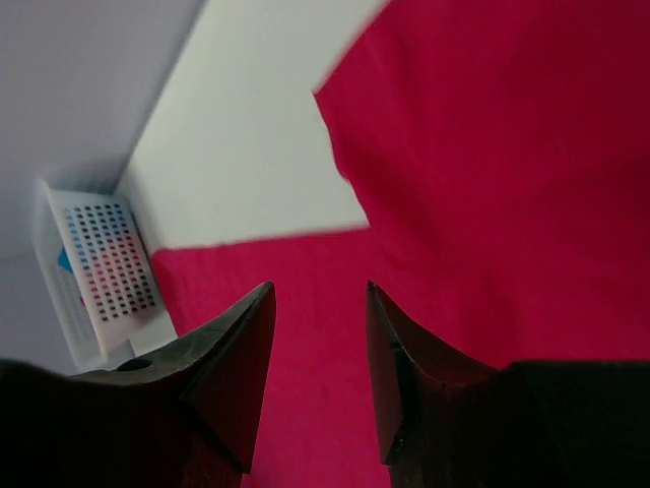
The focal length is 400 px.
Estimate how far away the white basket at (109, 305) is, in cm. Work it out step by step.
Physical span ~ 22.2 cm
Opposite edges: (68, 191), (123, 344)
Span in the image = sqrt((123 - 68)**2 + (344 - 191)**2) = 163 px
Depth = focal length * physical span / span in the image = 400 * 22.2 / 163 = 54.5 cm
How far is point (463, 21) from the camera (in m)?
0.181
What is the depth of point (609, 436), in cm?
3.0
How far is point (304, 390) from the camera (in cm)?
36.8
